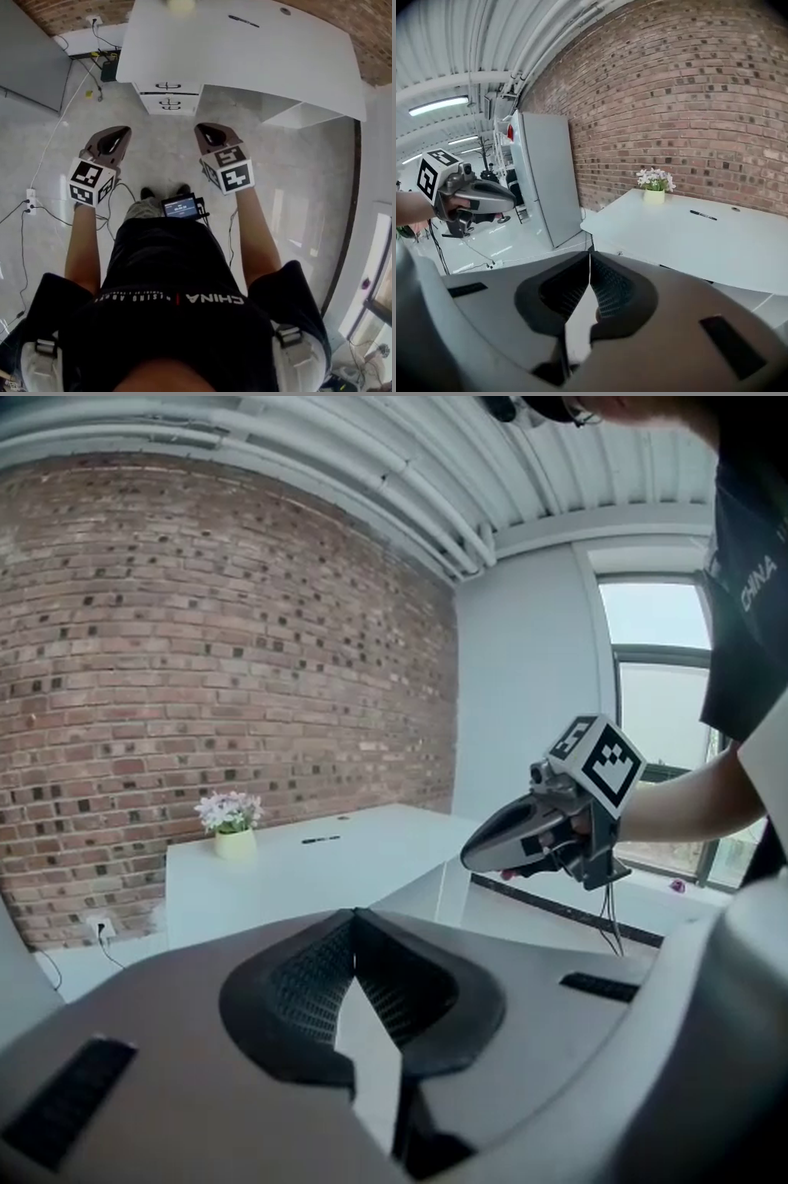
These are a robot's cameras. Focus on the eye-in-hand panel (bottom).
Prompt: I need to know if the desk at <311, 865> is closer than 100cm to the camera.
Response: yes

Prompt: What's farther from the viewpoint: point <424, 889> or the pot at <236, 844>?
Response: point <424, 889>

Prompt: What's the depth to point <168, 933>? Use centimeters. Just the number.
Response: 26.6

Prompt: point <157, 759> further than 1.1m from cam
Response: no

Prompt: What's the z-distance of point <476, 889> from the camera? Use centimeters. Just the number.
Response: 188.4

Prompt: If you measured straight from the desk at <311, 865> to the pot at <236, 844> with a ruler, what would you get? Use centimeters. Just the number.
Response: 24.1

